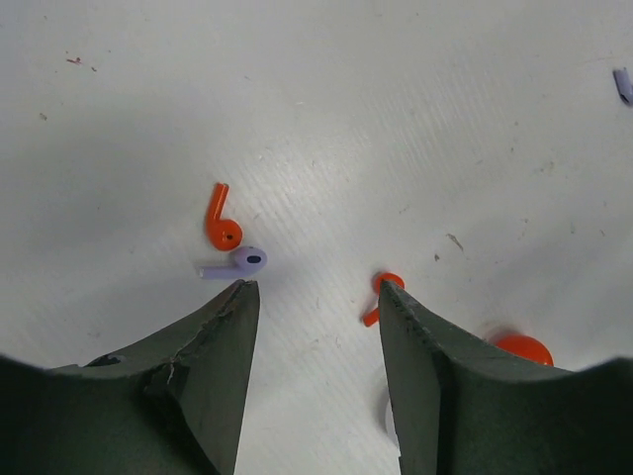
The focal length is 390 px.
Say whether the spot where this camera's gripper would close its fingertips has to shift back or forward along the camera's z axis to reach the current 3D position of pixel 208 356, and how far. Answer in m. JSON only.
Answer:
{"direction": "back", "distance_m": 0.064}

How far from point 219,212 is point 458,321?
160 millimetres

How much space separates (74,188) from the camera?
170mm

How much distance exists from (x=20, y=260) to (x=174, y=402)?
145mm

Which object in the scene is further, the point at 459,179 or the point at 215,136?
the point at 459,179

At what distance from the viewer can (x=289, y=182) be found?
0.201 meters

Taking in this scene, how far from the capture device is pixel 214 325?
0.097 meters

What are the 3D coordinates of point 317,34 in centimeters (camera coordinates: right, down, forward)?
(0.1, -10.7, 19.9)

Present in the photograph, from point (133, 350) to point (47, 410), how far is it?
0.040 meters

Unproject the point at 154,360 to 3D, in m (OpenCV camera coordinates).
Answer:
(-0.031, 0.023, 0.073)

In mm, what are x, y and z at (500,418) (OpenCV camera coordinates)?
(25, 24, 51)

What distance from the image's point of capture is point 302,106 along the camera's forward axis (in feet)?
0.655

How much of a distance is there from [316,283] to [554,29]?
22.5cm

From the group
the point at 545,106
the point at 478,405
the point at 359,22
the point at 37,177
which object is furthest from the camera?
the point at 545,106

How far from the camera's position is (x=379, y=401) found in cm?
22.8

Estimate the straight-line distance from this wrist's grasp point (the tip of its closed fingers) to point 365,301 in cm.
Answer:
7.8

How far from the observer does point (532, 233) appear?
0.256 metres

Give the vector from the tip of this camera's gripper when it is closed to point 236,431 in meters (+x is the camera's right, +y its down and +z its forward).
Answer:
(-0.024, 0.039, -0.034)

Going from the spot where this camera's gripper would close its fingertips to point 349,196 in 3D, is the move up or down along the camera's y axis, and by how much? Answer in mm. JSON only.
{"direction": "up", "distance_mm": 42}

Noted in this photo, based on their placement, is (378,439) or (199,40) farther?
(378,439)

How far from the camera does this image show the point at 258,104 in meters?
0.192

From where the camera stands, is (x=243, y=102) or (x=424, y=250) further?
(x=424, y=250)

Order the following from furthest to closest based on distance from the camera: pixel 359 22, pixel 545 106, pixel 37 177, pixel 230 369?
pixel 545 106 > pixel 359 22 > pixel 37 177 > pixel 230 369

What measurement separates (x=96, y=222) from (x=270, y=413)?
0.130 m

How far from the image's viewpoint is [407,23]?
215 mm

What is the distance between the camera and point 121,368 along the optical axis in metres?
0.064

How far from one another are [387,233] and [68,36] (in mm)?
178
